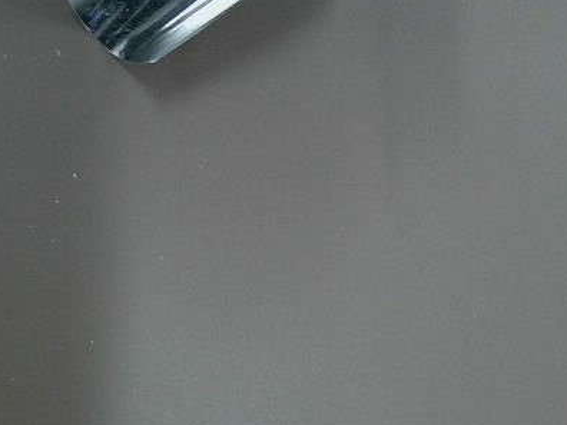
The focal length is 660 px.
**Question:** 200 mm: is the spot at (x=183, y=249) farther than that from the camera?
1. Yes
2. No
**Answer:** 1. Yes

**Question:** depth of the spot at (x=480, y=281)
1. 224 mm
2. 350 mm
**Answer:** 2. 350 mm

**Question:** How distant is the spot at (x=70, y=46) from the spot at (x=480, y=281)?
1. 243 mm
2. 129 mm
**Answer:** 1. 243 mm

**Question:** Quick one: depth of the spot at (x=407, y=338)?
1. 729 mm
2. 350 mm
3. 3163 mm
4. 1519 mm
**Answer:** 2. 350 mm

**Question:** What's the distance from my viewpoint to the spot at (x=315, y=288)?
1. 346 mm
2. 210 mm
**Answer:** 1. 346 mm

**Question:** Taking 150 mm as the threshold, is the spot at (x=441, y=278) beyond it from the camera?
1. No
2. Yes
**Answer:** 2. Yes

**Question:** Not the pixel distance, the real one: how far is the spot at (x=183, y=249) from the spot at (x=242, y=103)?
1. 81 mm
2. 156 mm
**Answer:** 1. 81 mm

